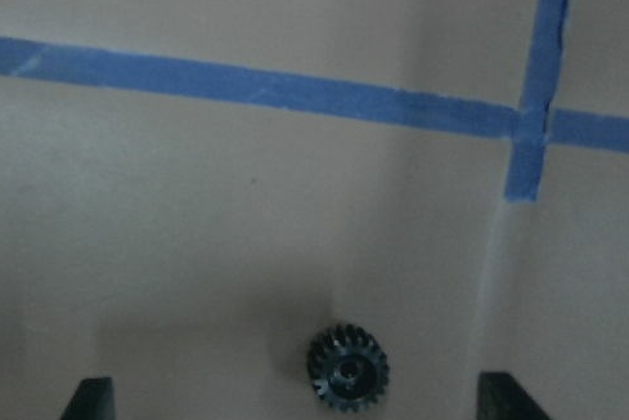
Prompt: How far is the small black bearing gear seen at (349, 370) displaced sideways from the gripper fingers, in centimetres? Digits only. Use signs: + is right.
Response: 1.5

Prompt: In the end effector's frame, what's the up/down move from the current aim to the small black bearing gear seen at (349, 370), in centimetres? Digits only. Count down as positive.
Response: -0.6

